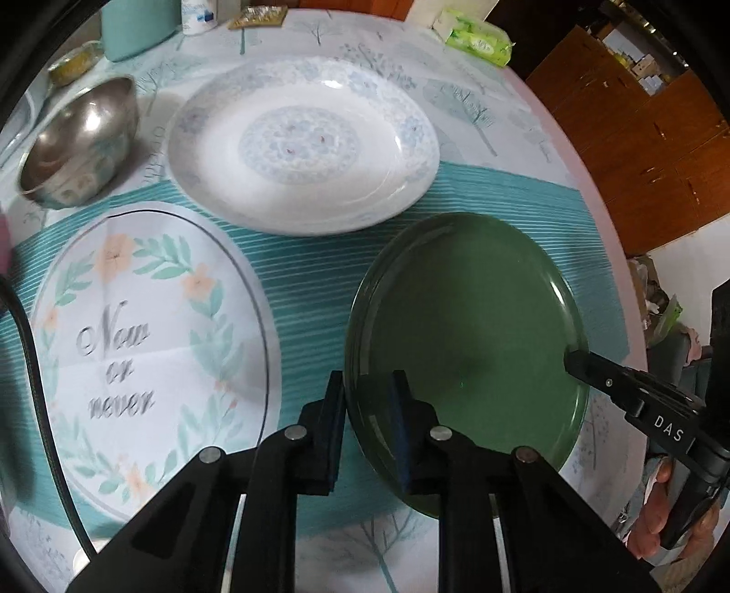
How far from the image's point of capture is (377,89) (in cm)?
17.4

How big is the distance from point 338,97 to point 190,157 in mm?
124

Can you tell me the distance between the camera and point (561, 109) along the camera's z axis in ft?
3.33

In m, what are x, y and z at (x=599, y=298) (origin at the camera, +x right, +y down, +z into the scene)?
(0.264, -0.012, 0.232)

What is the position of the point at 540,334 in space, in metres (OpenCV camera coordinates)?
(0.115, 0.016, 0.156)

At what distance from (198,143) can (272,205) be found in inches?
2.98

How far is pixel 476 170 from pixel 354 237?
0.14m

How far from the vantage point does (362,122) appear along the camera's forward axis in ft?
0.59

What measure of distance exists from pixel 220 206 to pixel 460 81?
0.34 meters

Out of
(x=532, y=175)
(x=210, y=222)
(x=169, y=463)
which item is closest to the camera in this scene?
(x=169, y=463)

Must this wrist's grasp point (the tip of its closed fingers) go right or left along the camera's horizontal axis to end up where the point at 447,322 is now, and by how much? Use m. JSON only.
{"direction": "right", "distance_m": 0.044}

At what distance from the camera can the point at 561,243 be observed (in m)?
0.23

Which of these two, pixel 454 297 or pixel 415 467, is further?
pixel 454 297

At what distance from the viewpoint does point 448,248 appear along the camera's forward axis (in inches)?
5.71

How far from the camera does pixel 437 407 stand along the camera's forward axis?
0.13 meters

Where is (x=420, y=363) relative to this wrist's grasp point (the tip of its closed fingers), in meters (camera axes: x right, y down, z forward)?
(0.028, -0.008, 0.004)

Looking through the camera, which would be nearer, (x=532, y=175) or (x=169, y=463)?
(x=169, y=463)

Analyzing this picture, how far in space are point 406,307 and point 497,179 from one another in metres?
0.18

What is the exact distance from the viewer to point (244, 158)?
5.93 inches

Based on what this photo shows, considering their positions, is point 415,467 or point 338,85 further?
point 338,85

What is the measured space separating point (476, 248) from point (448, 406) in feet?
0.29

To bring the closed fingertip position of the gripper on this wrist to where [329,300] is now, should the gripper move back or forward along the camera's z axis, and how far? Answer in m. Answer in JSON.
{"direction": "forward", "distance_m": 0.021}

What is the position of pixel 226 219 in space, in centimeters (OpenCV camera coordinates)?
(-6.3, -4.2, 11.5)

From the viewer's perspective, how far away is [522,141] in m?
0.26

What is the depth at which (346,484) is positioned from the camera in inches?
5.19

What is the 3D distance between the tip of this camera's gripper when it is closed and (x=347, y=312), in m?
0.04

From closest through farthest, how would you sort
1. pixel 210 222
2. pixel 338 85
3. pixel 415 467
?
pixel 415 467 → pixel 210 222 → pixel 338 85
